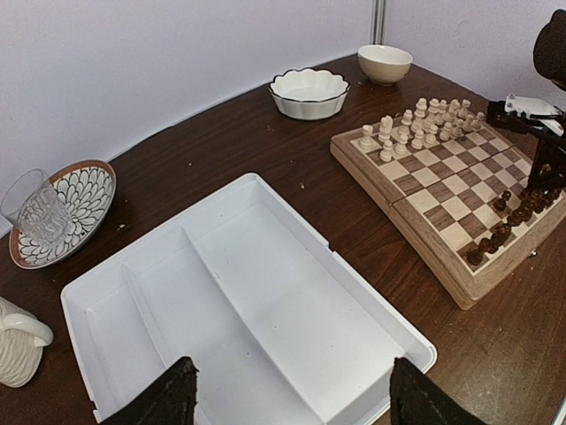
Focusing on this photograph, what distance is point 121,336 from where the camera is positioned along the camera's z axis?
263 millimetres

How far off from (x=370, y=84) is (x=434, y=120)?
0.20 metres

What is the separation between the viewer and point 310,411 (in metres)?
0.22

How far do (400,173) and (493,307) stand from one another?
19.9cm

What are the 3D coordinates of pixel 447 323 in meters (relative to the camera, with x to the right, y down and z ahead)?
(0.157, 0.102, 0.259)

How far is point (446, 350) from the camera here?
9.56 inches

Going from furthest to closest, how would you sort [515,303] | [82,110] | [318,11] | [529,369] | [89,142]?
[318,11] → [89,142] → [82,110] → [515,303] → [529,369]

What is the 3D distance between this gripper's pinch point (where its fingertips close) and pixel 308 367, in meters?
0.17

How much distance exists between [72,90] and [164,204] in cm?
26.7

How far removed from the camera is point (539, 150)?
0.840 feet

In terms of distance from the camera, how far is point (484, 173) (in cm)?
35.2

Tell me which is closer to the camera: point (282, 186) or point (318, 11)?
point (282, 186)

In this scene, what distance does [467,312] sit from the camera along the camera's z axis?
0.864ft

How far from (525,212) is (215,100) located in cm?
57.6

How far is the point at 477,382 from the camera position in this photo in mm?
218

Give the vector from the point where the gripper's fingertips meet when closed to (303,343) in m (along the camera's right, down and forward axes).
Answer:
(0.010, 0.059, 0.164)

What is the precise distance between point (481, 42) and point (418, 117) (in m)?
0.39

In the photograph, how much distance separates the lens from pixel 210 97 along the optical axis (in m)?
0.55

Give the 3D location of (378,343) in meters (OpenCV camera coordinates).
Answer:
(0.080, 0.112, 0.252)

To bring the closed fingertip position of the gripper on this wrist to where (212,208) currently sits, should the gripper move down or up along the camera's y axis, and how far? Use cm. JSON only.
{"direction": "up", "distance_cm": 6.8}

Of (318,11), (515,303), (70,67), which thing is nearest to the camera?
(515,303)

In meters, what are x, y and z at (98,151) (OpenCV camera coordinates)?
(-0.355, -0.128, 0.461)

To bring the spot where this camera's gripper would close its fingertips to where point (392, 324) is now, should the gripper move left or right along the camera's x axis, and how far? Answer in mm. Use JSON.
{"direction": "right", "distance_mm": 87}

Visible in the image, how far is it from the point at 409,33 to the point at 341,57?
0.677ft

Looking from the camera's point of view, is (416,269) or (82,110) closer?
(416,269)

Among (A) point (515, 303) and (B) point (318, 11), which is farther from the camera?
(B) point (318, 11)

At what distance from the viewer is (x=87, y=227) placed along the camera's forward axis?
0.35 metres
